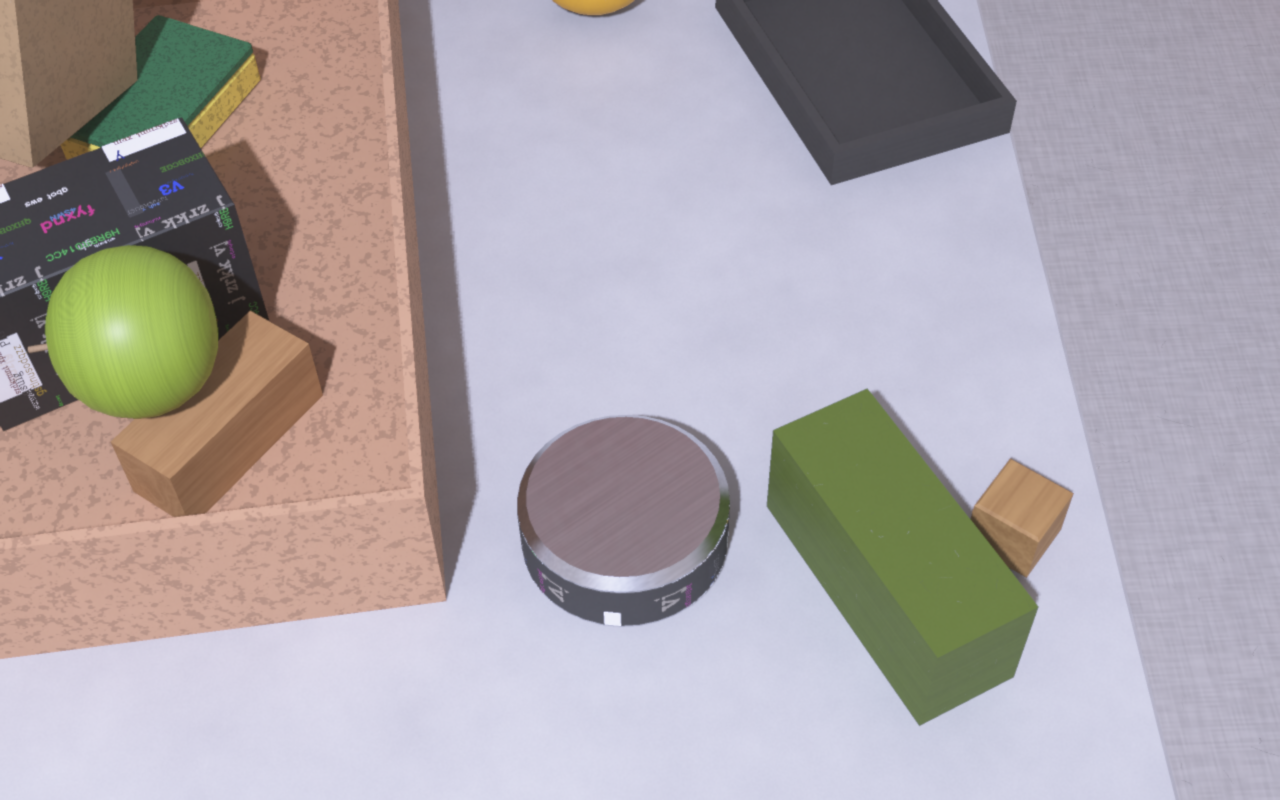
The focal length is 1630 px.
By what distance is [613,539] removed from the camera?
0.632 metres

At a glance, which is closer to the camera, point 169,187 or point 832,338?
point 169,187

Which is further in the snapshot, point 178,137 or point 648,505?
point 178,137

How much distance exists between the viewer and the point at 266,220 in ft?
2.573

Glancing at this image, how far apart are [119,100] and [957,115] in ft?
1.352

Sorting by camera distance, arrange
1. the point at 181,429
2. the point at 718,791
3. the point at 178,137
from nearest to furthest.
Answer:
1. the point at 718,791
2. the point at 181,429
3. the point at 178,137

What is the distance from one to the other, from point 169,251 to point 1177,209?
4.396 ft

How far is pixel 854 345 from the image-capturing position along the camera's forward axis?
28.95 inches

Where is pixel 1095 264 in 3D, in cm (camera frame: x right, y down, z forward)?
(48.1, -14.3, 171.6)

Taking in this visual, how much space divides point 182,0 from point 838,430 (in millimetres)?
468

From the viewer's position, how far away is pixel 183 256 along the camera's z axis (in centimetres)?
69.1

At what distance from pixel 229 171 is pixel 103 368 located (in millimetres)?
212

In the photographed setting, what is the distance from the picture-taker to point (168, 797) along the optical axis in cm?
60.7

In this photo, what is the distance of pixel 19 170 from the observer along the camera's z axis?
80.8 cm

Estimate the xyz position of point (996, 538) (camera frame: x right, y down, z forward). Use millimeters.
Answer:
(143, 56, 653)

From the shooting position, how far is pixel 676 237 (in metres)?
0.778

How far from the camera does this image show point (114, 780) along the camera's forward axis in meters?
0.611
